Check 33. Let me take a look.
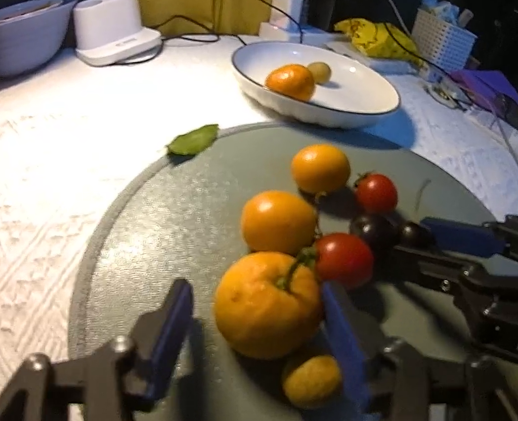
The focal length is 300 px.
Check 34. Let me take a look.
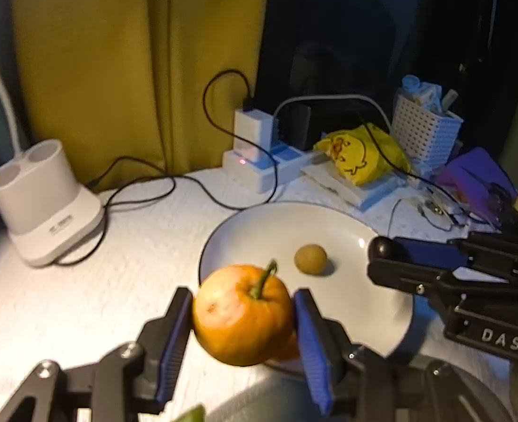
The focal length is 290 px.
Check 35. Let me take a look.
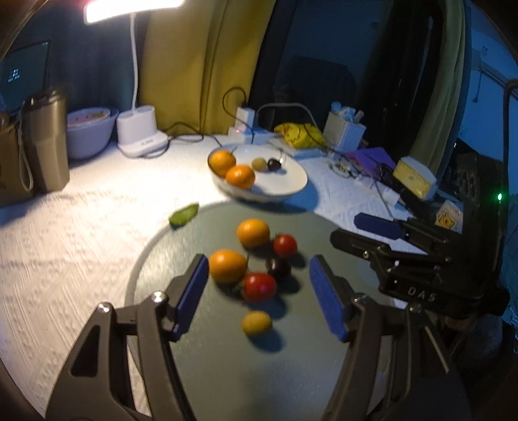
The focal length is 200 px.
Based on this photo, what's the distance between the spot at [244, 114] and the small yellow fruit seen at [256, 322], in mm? 442
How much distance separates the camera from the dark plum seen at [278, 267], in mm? 191
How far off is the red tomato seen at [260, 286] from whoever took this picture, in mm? 164
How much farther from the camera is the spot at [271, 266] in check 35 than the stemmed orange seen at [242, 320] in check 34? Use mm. 101
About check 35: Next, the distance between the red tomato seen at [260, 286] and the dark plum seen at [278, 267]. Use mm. 34
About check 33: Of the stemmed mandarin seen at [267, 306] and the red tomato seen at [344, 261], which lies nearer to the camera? stemmed mandarin
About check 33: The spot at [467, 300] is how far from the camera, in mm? 99
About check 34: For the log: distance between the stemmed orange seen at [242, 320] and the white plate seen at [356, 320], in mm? 156
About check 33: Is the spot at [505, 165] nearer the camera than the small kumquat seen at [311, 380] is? no
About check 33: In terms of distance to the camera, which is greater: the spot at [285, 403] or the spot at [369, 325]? spot at [285, 403]
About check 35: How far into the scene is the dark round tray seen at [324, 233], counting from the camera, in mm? 276
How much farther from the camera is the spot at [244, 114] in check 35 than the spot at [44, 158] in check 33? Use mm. 265
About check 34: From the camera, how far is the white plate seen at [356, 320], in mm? 212
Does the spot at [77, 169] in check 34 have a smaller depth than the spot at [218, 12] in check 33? yes
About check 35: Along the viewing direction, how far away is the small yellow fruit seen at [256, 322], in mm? 142
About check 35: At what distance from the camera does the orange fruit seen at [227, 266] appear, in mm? 170
